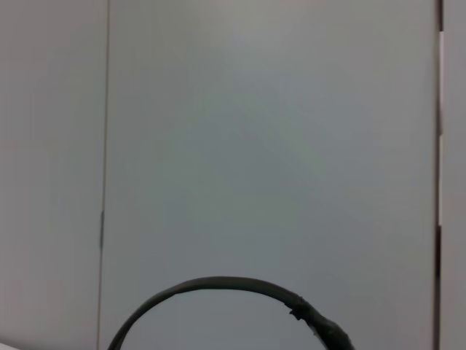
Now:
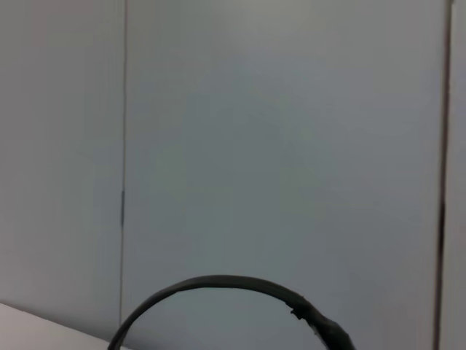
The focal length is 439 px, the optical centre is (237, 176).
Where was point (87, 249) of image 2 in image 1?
[60, 272]
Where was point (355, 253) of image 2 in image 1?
[348, 278]
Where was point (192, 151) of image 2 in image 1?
[177, 170]
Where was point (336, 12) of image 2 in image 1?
[329, 34]
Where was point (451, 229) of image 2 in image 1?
[446, 254]
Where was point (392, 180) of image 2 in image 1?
[386, 203]
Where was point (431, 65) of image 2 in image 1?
[424, 89]
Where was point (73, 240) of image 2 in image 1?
[46, 263]
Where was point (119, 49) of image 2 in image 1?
[103, 66]
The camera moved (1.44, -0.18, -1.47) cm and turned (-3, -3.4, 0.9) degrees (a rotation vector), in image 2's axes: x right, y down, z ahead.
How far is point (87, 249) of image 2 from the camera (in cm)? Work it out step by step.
Match in image 1: (60, 272)
Lens distortion: small
With the camera's turn undone = (60, 272) rotated by (3, 3.4, -0.9) degrees = (92, 249)
Parallax in x = 92 - 87 = 5 px, too small to triangulate
Depth ≈ 61.8 cm
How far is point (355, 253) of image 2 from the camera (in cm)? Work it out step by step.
Match in image 1: (348, 278)
Lens distortion: small
With the camera's turn undone = (348, 278) rotated by (3, 3.4, -0.9) degrees = (376, 254)
Parallax in x = 376 - 355 = 21 px
Pixels from centre = 376 - 237 = 139 px
Depth = (focal length × move right - pixels from centre × move ahead) / parallax = (439 × 1.44 - 139 × (-1.47)) / 21 = (632.16 - (-204.33)) / 21 = 836.49 / 21 = 39.8 cm
